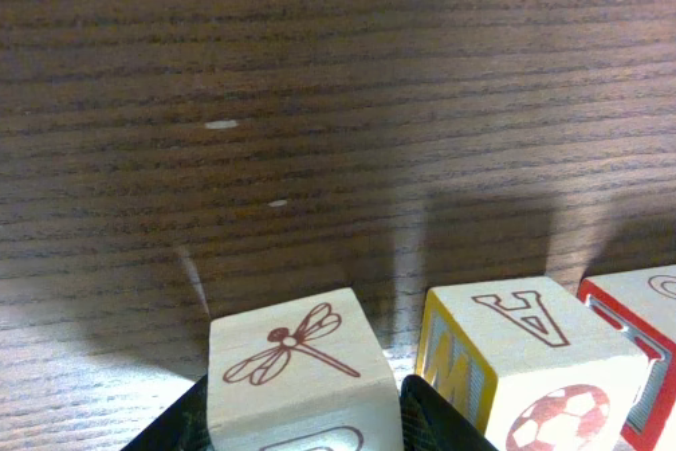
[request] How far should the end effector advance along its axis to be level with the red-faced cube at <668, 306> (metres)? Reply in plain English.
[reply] Counting only the direction the gripper points, the red-faced cube at <668, 306> is ahead of the jaw tips by 0.007 m.
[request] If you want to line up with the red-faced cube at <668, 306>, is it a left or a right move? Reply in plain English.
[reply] The lateral correction needed for the red-faced cube at <668, 306> is to the right.
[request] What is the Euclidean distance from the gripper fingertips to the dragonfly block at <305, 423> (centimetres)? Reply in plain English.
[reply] From the end effector fingertips to the dragonfly block at <305, 423> it is 2.6 cm.
